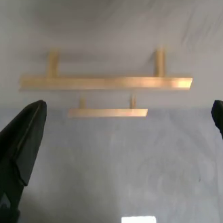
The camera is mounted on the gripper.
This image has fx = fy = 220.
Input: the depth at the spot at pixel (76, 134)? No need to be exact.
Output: 24 inches
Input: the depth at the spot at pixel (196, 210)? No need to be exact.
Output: 23 inches
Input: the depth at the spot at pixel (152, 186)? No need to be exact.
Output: 23 inches
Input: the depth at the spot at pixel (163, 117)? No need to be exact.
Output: 24 inches
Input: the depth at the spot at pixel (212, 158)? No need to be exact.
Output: 24 inches
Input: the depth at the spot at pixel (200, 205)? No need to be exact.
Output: 23 inches
